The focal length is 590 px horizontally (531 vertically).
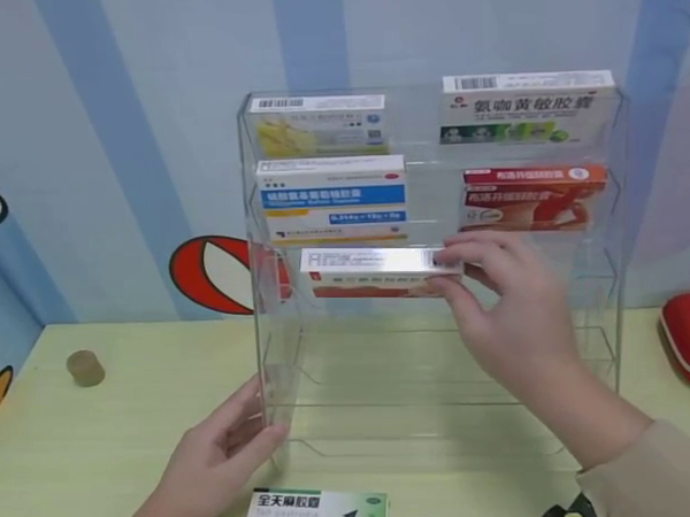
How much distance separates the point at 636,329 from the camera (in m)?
0.665

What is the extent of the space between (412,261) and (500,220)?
0.334 feet

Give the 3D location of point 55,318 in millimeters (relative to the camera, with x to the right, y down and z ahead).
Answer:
(-355, 82, 744)

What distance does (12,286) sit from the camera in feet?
2.269

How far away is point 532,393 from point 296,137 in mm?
295

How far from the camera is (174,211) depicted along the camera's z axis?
0.626 meters

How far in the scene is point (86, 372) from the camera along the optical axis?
0.670 metres

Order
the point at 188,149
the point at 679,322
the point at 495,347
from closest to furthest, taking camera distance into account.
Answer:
the point at 495,347
the point at 188,149
the point at 679,322

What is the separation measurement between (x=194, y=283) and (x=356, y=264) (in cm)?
29.6

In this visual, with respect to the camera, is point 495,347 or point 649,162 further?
point 649,162

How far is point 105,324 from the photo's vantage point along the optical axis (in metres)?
0.747

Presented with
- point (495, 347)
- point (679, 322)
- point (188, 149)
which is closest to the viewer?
point (495, 347)

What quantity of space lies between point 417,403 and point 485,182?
0.283 metres

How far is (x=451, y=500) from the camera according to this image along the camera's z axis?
1.762 ft

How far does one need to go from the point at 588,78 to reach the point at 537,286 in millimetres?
187

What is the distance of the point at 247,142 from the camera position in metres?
0.489

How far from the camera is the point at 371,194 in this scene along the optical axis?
0.496m

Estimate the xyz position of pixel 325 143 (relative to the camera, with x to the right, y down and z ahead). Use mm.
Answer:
(-17, -111, 519)

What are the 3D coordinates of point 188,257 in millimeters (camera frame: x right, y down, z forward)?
(-176, -1, 674)

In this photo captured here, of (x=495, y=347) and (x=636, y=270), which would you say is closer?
(x=495, y=347)

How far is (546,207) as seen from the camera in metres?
0.492

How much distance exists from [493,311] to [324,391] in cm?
28.5
